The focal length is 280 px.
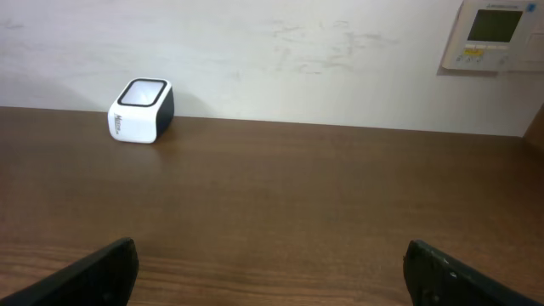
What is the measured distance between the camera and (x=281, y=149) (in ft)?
1.71

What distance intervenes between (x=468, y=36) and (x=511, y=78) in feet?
0.48

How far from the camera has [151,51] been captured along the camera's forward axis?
1.869 feet

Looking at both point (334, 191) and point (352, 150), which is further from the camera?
point (352, 150)

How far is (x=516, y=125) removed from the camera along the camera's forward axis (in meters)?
0.63

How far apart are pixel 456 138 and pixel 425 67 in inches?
7.04

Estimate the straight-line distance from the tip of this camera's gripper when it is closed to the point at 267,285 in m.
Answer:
0.20

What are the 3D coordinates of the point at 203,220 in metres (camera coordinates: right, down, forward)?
(-0.083, 0.086, 0.347)

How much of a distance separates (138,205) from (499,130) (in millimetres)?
768

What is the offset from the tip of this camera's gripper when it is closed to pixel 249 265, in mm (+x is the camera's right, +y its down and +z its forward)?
(-21, 86, 197)

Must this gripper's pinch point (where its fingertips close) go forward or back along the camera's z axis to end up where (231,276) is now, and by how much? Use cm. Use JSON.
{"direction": "forward", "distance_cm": 18.5}

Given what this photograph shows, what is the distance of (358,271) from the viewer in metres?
0.29

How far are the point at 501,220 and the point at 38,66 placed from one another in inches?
35.15

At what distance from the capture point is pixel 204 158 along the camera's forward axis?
0.48 meters

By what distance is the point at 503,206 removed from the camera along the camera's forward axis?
407 mm

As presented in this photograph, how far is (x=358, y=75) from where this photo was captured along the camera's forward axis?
0.58m

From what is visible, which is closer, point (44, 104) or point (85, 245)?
point (85, 245)

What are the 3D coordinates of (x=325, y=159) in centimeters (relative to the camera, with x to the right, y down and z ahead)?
(10.0, 1.3, 49.8)

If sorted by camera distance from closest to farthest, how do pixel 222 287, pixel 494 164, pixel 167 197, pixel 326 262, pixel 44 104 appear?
pixel 222 287
pixel 326 262
pixel 167 197
pixel 494 164
pixel 44 104

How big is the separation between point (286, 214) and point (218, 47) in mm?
378

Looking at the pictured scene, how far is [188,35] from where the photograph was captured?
0.55 metres

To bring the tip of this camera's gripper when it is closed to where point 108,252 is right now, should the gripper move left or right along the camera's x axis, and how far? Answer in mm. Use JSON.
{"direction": "left", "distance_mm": 46}

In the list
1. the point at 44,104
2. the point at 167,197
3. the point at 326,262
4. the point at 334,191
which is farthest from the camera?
the point at 44,104

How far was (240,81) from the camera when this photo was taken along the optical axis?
596 mm

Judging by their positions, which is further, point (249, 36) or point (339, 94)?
point (339, 94)

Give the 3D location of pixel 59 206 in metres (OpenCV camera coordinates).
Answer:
(-0.273, 0.071, 0.354)

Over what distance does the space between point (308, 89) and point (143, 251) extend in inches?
17.57
